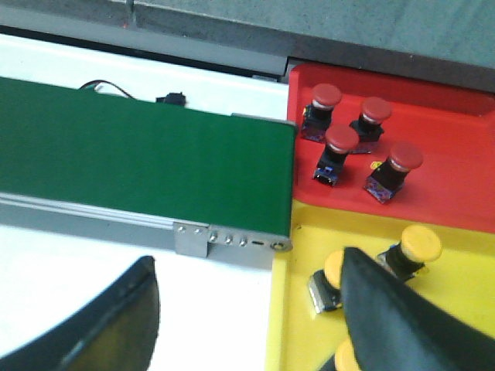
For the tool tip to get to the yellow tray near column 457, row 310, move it 21.6 cm right, 20.0 cm down and 22.9 cm forward.
